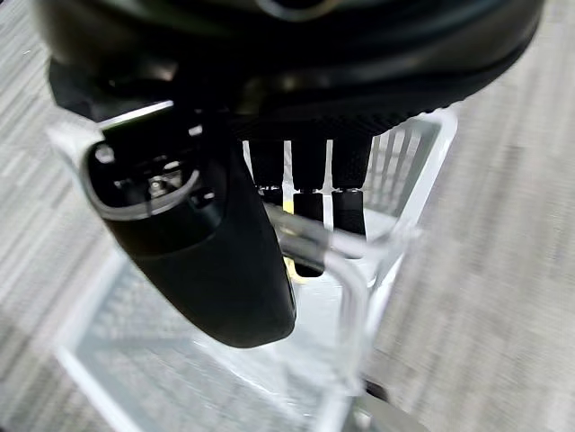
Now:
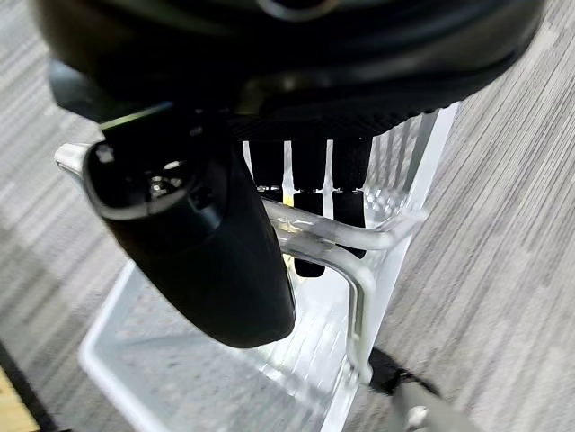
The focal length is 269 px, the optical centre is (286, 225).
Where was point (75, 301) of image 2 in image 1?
[31, 361]
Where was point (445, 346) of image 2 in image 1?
[375, 349]
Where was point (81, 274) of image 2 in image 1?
[34, 334]
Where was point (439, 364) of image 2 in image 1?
[372, 367]
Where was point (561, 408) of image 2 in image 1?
[491, 393]
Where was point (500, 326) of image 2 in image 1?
[424, 320]
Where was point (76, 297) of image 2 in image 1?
[32, 357]
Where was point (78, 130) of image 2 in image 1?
[24, 189]
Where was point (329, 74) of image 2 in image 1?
on the gripper
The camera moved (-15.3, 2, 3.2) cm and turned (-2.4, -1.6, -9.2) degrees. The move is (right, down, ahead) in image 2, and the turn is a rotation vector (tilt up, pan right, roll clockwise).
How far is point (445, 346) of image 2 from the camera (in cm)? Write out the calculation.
Same point in image 1: (375, 349)
Lens distortion: small
Without the rotation = (375, 349) rotated by (2.4, 1.6, 9.2) degrees = (362, 350)
Parallax in x = 362 - 445 = -83 px
Pixels from centre = 362 - 286 = 76 px
Depth = (focal length · move right - pixels from centre · move ahead) / parallax = (269 · (-15.3) - 76 · 3.2) / (-83) = (-4115.7 - 243.2) / (-83) = -4358.9 / (-83) = 52.5 cm
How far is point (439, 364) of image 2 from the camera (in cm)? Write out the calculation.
Same point in image 1: (372, 367)
Lens distortion: small
Without the rotation = (372, 367) rotated by (2.4, 1.6, 9.2) degrees = (356, 366)
Parallax in x = 356 - 439 = -83 px
Pixels from centre = 356 - 286 = 70 px
Depth = (focal length · move right - pixels from centre · move ahead) / parallax = (269 · (-15.3) - 70 · 3.2) / (-83) = (-4115.7 - 224) / (-83) = -4339.7 / (-83) = 52.3 cm
